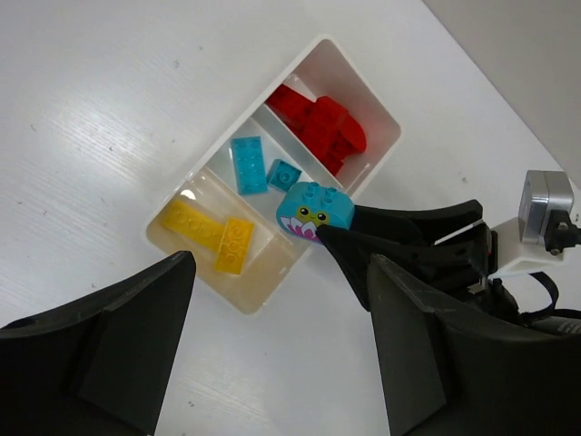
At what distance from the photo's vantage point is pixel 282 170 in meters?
0.42

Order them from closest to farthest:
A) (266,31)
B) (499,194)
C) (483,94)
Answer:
(266,31), (483,94), (499,194)

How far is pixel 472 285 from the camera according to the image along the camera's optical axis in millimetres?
241

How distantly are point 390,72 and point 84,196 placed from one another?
0.41m

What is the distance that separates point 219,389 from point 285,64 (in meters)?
0.41

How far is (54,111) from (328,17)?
1.081 feet

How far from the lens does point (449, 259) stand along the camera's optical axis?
0.24 m

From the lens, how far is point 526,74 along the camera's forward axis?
19.31 inches

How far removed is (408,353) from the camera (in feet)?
0.31

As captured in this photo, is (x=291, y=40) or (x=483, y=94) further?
(x=483, y=94)

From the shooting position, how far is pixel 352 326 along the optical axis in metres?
0.51

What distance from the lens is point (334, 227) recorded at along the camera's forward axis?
0.962 feet

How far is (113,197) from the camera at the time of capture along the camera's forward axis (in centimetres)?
38.3

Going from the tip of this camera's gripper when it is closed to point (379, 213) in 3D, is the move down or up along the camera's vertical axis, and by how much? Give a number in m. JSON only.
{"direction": "up", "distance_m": 0.023}

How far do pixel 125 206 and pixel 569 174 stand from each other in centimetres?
71.6

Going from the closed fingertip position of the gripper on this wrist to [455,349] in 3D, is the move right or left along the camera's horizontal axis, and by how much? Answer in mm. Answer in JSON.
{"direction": "right", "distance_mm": 37}

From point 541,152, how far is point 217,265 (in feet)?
1.87

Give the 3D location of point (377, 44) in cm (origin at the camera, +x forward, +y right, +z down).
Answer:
(46.8, 11.4, -23.4)

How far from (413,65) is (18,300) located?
0.56 metres

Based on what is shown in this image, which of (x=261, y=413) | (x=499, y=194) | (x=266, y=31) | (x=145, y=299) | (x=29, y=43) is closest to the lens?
(x=145, y=299)

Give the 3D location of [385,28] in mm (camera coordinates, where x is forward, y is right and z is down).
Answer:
(469, 126, -255)

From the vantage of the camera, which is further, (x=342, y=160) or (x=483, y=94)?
(x=483, y=94)

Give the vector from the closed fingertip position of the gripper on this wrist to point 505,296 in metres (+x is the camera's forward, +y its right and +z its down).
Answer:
(0.125, 0.173, 0.042)

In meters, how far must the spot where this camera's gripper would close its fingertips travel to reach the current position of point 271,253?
0.27

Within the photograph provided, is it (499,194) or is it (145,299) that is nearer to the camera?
(145,299)

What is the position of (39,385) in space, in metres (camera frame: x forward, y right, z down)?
(0.062, -0.044, 0.029)

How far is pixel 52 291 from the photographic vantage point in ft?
1.23
